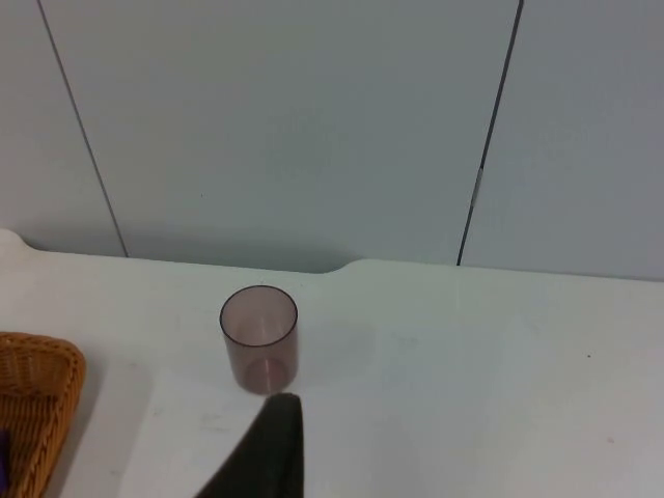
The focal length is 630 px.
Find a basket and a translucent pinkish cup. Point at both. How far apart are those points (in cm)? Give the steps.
Basket: pixel (43, 368), depth ≈ 59.0 cm
Translucent pinkish cup: pixel (259, 315), depth ≈ 60.6 cm
Gap in the image plane ≈ 20.3 cm
Depth gap = 60.6 - 59.0 = 1.6 cm
Total distance = √(gap in the image plane² + depth gap²) = √(20.3² + 1.6²) = 20.4 cm
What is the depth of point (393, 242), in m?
0.725
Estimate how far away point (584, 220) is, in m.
0.668
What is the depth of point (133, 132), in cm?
64.2
